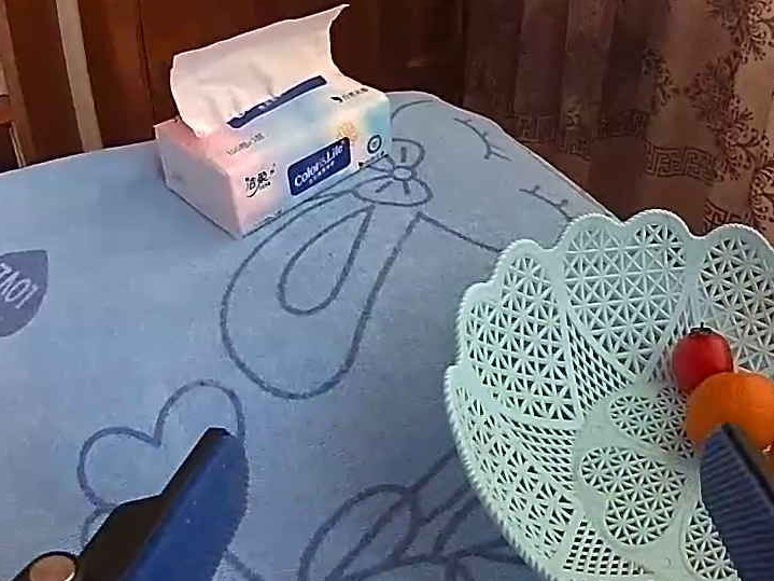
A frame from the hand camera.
1. After the wrist spins the camera 180 degrees about its viewing axis, where does the red tomato seen at (698, 357) appear, left or right? Answer in JSON.
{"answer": "left"}
2. A puck slides from the red tomato seen at (698, 357) horizontally toward the left border of the image. Will it go over the image's central vertical line? Answer in JSON.
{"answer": "yes"}
